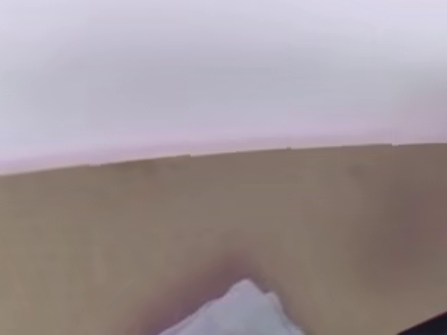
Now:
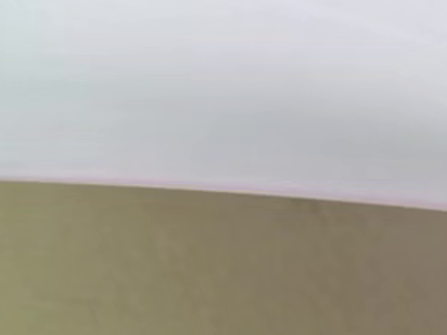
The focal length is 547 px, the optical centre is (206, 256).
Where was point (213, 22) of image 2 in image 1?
out of view
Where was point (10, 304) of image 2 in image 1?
out of view
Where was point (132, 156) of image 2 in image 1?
out of view
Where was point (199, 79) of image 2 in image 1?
out of view
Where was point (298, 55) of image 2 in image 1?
out of view
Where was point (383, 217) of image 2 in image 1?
[237, 171]
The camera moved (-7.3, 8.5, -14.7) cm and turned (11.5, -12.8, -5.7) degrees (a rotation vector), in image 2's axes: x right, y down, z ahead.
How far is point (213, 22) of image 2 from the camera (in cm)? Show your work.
In image 1: out of view, so can't triangulate
Depth ~ 45.7 cm
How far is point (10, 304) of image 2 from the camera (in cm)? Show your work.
In image 1: out of view, so can't triangulate
Depth ~ 45.4 cm
